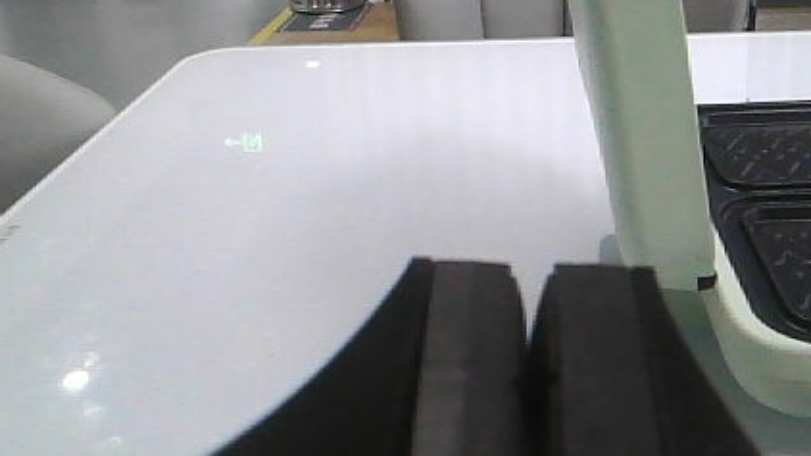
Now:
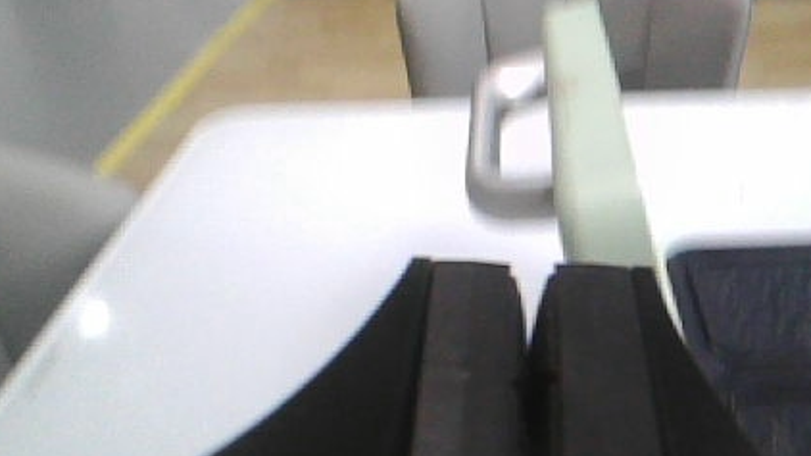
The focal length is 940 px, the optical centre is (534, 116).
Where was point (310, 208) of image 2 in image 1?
[295, 119]
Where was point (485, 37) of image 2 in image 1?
[481, 11]
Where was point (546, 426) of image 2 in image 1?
on the gripper
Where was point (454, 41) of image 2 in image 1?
[450, 12]
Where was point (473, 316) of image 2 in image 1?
on the gripper
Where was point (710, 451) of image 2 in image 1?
on the gripper
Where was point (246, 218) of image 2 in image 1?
[229, 127]
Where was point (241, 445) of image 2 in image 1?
on the gripper
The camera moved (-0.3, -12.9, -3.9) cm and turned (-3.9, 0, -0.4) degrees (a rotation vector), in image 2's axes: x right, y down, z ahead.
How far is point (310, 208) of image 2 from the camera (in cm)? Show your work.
Same point in image 1: (295, 119)
Lens distortion: small
With the camera's turn undone = (295, 119) rotated by (3.9, 0, 0.4) degrees = (295, 53)
Parallax in y = 53 − 208 = -155 px
Pixels from centre = 53 − 116 = -63 px
Depth = (focal length × move down − pixels from centre × move ahead) / parallax = (940 × (-12.9) − (-63) × (-3.9)) / (-155) = (-12126 − 245.7) / (-155) = -12371.7 / (-155) = 79.8 cm
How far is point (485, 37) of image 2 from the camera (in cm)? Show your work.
Same point in image 1: (481, 11)
Lens distortion: small
With the camera's turn undone = (481, 11) rotated by (3.9, 0, 0.4) degrees = (481, -55)
Parallax in y = -55 − 37 = -92 px
Pixels from centre = -55 − 116 = -171 px
Depth = (focal length × move down − pixels from centre × move ahead) / parallax = (940 × (-12.9) − (-171) × (-3.9)) / (-92) = (-12126 − 666.9) / (-92) = -12792.9 / (-92) = 139.1 cm
